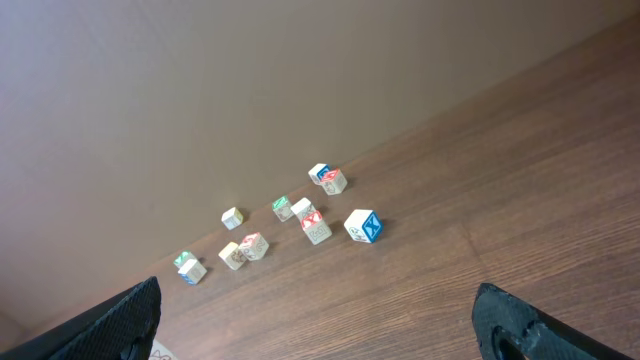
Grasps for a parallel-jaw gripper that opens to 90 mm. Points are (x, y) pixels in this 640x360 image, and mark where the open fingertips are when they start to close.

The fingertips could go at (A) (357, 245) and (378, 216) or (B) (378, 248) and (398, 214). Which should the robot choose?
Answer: A

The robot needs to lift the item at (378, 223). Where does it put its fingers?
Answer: [[337, 238], [391, 234]]

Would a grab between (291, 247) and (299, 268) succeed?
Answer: No

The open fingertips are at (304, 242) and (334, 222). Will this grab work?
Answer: Yes

